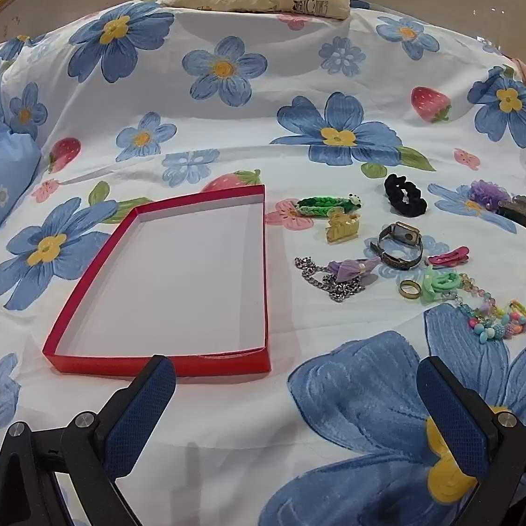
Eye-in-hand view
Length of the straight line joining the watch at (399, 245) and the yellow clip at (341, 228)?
roughly 0.073 metres

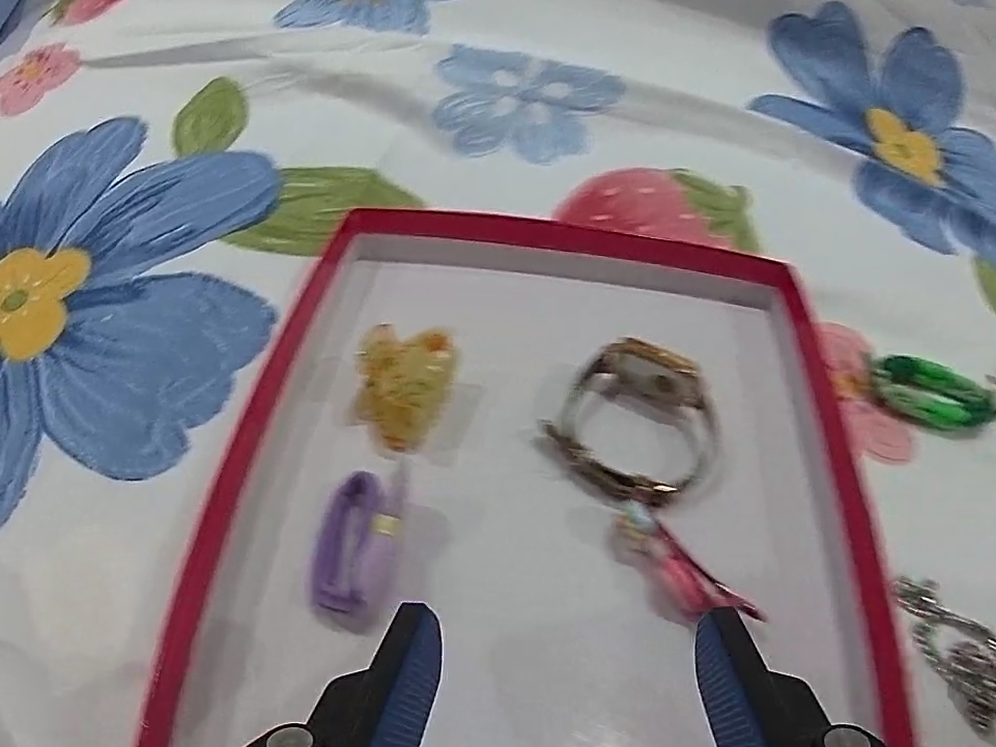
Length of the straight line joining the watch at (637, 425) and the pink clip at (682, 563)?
roughly 0.069 metres

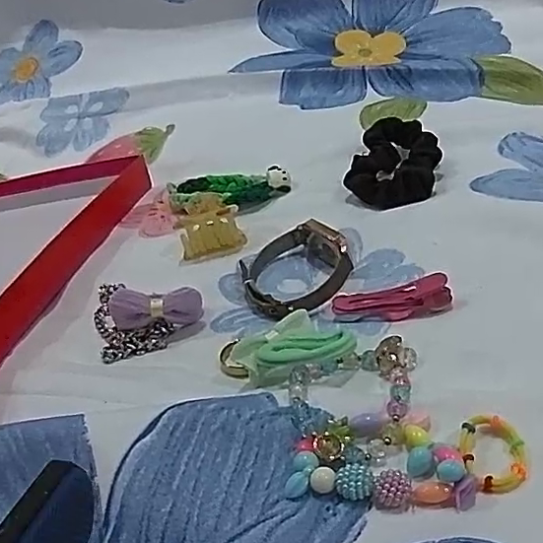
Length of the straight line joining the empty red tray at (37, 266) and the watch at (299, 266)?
roughly 0.161 metres

